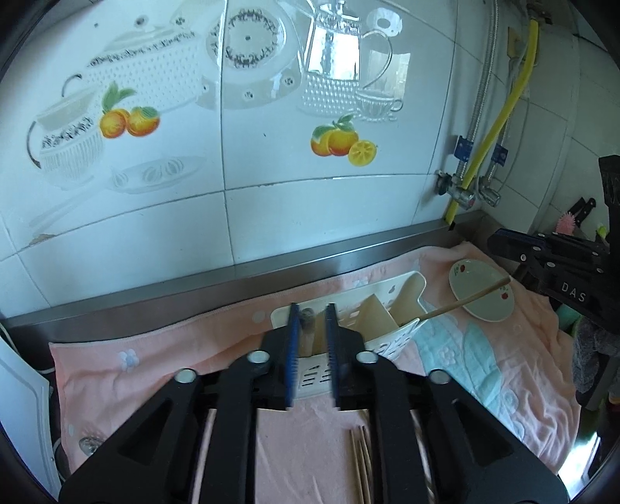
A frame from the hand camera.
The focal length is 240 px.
distance from camera to point (468, 403)?
1) 4.4cm
2) 2.3cm
=> 1
What's the depth of point (248, 130) in this frame?
1) 21.3cm
2) 13.3cm
=> 1
What depth does the camera see point (379, 290) at?
1) 52.4cm
2) 97.0cm
3) 28.3cm
=> 3
Depth of point (196, 113) from the viewer?
1) 5.8cm
2) 17.7cm
3) 10.1cm
=> 2
